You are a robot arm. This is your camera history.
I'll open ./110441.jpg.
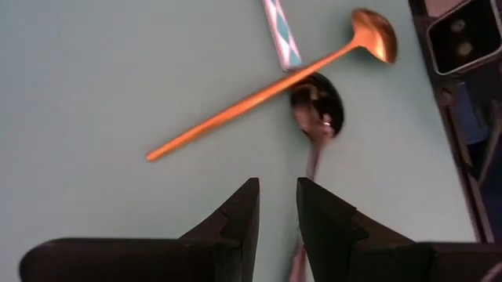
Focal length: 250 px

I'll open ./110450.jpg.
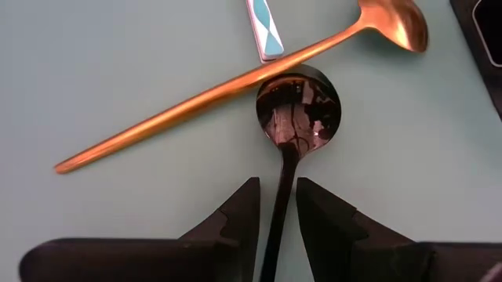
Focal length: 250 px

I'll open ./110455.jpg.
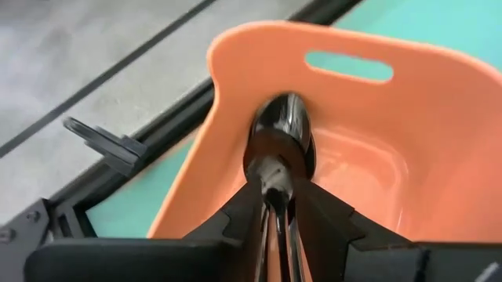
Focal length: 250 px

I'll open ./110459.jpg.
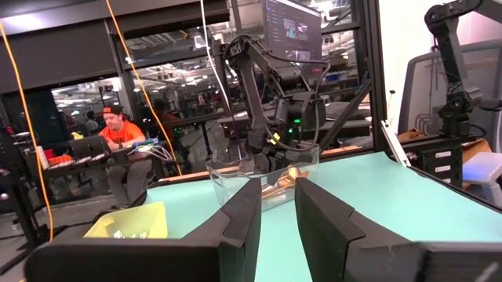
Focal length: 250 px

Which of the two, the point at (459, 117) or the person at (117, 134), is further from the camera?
The person at (117, 134).
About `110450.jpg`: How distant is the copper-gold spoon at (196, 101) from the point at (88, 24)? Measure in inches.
About 2.6 in.
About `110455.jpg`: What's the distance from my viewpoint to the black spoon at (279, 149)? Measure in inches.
About 6.0 in.
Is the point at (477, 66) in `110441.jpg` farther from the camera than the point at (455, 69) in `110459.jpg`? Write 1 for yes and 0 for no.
0
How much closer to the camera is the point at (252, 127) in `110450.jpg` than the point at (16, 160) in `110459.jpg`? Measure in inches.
74.9 in.
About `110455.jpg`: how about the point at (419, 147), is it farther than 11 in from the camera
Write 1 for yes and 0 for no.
0
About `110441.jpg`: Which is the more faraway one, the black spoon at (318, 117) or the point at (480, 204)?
The point at (480, 204).
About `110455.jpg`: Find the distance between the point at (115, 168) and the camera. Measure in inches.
About 7.4 in.
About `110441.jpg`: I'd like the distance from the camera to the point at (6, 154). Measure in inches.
About 4.9 in.
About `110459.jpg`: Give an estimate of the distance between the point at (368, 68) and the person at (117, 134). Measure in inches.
About 107.8 in.
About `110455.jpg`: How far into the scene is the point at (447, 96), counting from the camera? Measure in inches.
About 4.9 in.
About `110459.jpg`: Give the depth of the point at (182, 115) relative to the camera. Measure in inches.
About 137.4 in.
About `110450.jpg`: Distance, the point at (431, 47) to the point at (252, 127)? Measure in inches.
About 4.3 in.
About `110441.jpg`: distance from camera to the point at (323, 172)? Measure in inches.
About 6.4 in.
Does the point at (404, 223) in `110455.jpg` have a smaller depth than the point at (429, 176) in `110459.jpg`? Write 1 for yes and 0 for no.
1
